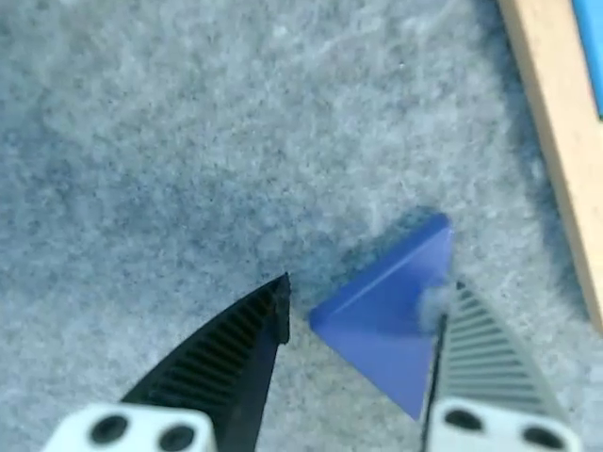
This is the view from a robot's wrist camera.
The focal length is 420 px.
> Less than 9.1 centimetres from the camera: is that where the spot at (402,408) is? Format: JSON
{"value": false}
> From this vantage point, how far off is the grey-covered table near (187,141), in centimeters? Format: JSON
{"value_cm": 10.7}
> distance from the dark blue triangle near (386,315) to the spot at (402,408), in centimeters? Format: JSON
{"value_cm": 3.1}
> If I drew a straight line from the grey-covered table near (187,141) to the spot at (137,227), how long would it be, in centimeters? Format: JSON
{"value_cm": 2.9}
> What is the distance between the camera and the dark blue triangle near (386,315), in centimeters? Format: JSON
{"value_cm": 11.2}
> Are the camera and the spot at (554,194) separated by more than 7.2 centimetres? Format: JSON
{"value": true}
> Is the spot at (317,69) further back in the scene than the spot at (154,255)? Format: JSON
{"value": false}
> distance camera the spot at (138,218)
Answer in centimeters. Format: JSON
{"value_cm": 11.6}
